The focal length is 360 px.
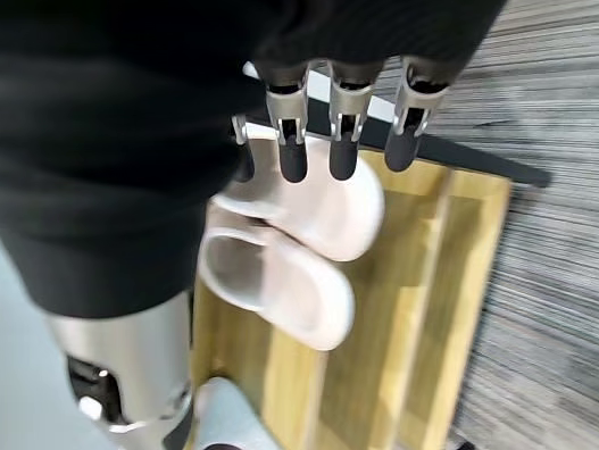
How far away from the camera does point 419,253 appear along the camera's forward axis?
45.6cm

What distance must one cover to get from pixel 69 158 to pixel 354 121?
123 millimetres

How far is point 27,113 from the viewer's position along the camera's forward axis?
0.04 metres

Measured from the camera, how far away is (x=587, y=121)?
0.55 m

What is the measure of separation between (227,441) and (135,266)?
1.381 feet

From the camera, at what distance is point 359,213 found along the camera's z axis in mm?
271

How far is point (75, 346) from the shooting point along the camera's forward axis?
0.176 ft

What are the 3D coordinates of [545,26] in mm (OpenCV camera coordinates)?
(370, -299, 584)

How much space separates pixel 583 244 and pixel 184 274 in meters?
0.65

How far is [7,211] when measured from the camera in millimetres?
44

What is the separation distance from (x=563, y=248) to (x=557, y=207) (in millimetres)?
62

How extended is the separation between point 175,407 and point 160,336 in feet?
0.06

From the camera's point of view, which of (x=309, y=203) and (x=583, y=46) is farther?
(x=583, y=46)

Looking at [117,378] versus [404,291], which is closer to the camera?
[117,378]

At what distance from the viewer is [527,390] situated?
0.59 m

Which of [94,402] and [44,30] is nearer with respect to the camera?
[44,30]

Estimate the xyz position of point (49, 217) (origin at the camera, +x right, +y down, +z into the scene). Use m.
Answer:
(-0.032, -0.001, 0.044)

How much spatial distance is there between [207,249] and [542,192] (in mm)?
527

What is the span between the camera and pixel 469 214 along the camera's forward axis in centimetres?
56.6

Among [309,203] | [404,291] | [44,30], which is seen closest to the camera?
[44,30]

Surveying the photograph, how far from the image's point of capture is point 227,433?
39.9cm

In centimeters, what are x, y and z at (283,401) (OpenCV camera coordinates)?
(-1.7, 19.3, 37.7)

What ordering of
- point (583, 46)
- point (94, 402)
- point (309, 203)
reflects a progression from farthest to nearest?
point (583, 46), point (309, 203), point (94, 402)
